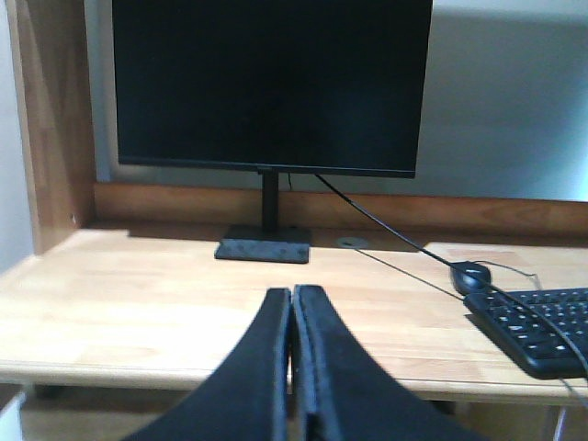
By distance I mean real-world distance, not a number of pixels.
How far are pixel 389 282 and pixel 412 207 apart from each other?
0.999 ft

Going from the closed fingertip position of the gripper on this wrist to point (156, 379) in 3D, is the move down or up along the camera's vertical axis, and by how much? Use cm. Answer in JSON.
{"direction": "down", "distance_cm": 16.5}

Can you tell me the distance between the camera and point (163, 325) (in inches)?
23.71

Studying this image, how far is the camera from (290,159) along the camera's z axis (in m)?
0.859

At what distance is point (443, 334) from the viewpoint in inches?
24.00

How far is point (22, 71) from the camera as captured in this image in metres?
0.730

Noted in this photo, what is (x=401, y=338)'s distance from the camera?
1.951ft

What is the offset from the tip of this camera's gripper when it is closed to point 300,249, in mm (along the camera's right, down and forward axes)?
(10, 55, 748)

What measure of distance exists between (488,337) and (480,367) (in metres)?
0.077

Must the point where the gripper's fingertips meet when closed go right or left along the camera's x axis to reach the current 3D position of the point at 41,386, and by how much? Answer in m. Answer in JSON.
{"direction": "left", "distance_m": 0.307}

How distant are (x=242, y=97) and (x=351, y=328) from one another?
1.495 ft

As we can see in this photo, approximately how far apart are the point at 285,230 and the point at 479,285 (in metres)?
0.404

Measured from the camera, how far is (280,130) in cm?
84.6

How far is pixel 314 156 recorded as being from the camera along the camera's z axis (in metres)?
0.857

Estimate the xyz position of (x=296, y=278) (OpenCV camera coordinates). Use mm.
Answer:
(1, 123, 754)

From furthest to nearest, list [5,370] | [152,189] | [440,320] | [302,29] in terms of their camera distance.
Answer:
1. [152,189]
2. [302,29]
3. [440,320]
4. [5,370]

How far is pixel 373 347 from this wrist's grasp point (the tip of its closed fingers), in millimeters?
484

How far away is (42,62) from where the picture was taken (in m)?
0.784

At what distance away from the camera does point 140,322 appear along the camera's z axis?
60.8 centimetres

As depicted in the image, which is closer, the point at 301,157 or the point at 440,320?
the point at 440,320

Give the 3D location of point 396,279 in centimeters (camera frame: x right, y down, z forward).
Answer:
(17.1, 12.7, 77.2)

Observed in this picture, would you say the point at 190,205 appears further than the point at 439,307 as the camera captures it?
Yes

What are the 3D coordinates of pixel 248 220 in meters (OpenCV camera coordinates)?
(-0.105, 0.036, 1.018)

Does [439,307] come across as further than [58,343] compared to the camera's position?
Yes

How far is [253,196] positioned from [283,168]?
16.4 centimetres

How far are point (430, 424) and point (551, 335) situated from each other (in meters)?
0.593

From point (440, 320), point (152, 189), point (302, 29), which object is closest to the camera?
point (440, 320)
